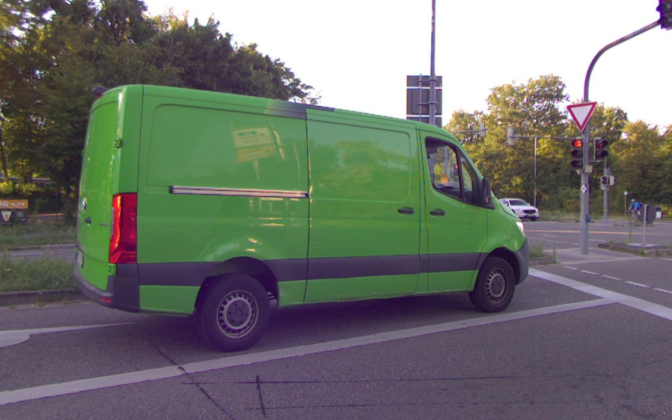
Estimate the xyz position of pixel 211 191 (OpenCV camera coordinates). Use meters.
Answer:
(-1.14, -0.16, 4.76)

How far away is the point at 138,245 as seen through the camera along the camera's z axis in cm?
438

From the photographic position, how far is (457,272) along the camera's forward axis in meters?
6.65

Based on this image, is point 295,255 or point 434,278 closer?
point 295,255

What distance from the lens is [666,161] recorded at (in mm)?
63933

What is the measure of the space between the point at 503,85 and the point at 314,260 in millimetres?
80035

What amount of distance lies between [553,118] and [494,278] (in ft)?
270

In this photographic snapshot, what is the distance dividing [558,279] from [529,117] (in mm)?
78056

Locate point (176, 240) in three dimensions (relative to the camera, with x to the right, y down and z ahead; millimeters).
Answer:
(-1392, 254, 4556)

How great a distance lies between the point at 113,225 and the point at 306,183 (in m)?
1.92

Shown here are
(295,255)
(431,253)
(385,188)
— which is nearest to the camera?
(295,255)

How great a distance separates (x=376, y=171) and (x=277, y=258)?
5.01 feet

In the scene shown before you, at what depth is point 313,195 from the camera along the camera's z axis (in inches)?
212

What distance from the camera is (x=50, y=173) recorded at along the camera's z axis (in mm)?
23318

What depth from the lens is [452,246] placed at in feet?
21.4

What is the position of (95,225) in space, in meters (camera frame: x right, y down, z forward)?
(-2.08, 0.13, 4.46)

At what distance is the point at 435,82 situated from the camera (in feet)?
109

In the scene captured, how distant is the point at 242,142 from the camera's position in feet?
16.2

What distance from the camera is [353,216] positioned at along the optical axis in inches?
224

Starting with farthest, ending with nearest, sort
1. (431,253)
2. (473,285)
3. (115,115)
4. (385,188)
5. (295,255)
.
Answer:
(473,285)
(431,253)
(385,188)
(295,255)
(115,115)

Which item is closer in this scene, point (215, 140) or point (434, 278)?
point (215, 140)

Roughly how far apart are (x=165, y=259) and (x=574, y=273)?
26.9 ft

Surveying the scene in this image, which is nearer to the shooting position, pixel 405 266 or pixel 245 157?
pixel 245 157
